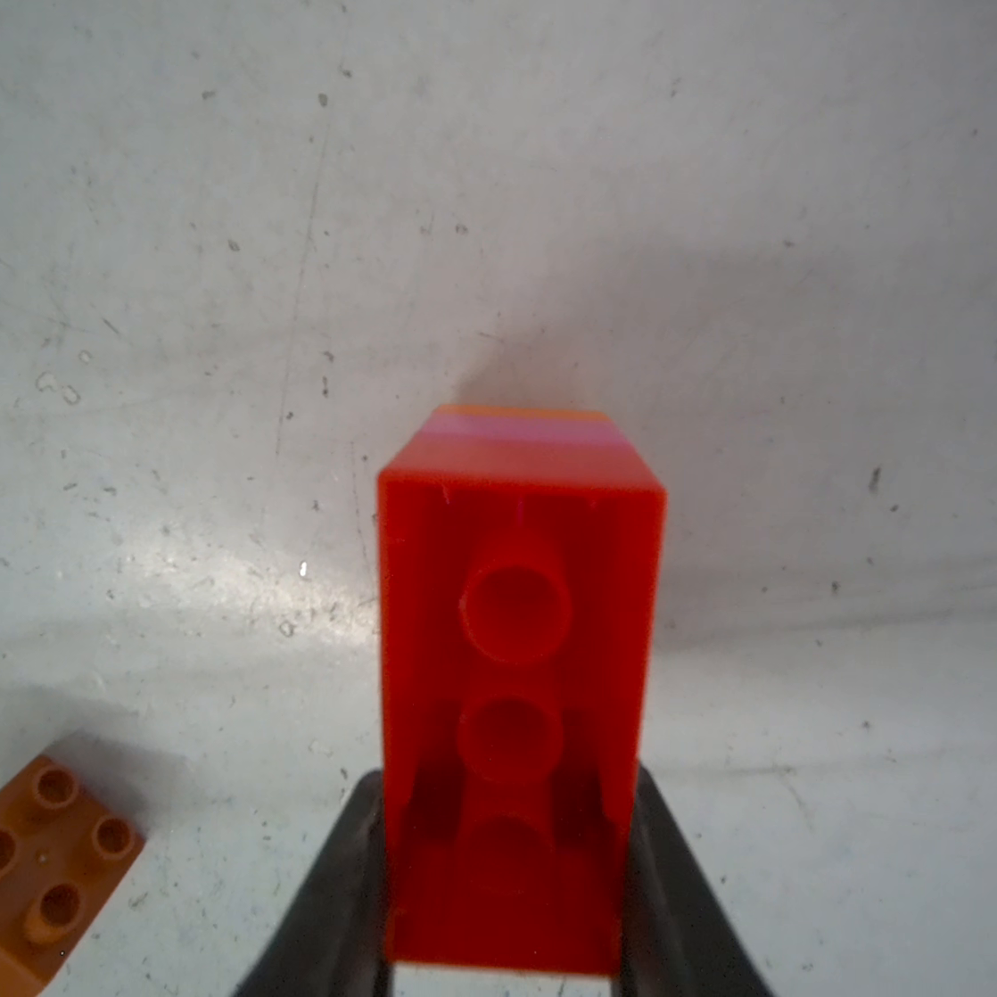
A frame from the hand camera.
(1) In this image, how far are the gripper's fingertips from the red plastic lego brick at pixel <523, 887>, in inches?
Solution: 0.8 in.
